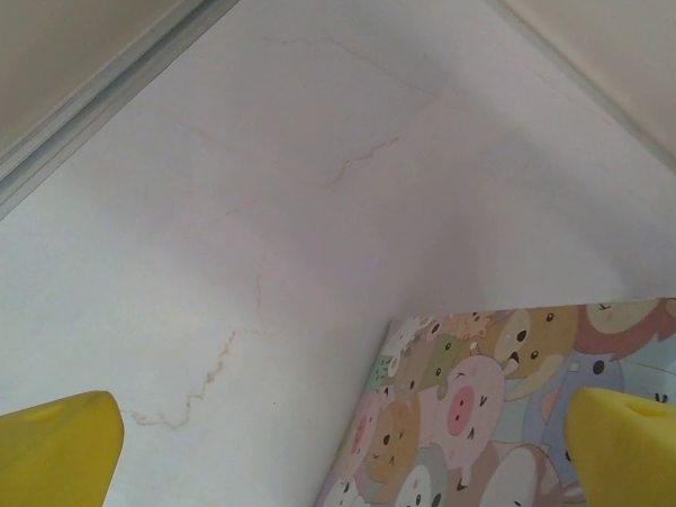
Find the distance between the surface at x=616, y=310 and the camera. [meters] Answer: 0.186 m
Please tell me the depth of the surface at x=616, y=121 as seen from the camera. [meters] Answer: 0.541 m
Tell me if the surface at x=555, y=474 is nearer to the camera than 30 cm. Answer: Yep
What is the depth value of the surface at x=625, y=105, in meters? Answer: 0.553 m
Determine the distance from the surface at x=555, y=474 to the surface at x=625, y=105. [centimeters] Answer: 54.9 cm
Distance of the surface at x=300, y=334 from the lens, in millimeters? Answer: 377 mm
